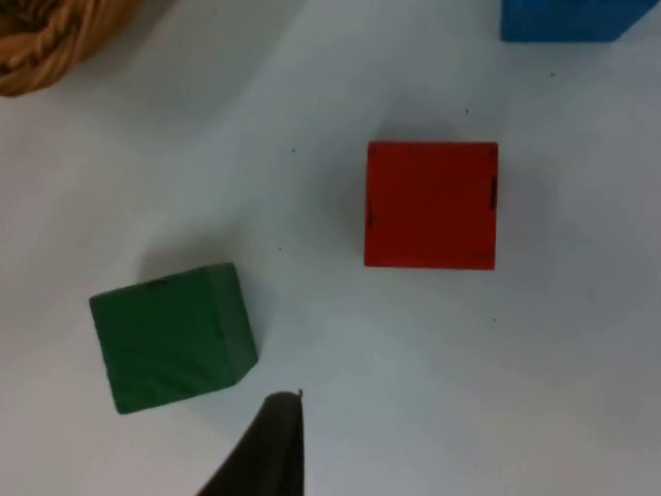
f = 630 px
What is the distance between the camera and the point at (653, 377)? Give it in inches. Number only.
11.1

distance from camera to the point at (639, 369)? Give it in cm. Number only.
28.2

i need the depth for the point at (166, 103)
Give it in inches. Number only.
11.7

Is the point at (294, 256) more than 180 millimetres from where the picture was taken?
yes

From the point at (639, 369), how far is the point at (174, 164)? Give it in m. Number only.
0.231

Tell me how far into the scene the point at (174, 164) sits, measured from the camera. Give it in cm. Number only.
29.6

